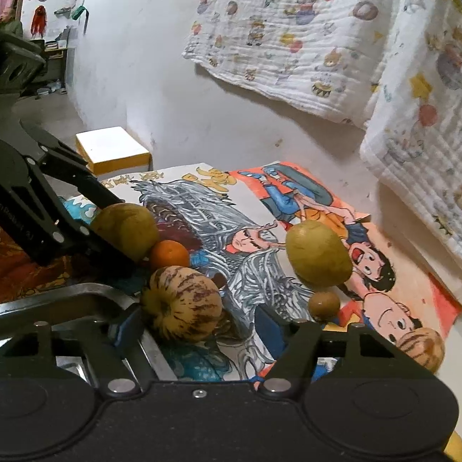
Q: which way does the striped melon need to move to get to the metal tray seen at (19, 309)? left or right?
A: left
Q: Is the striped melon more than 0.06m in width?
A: no
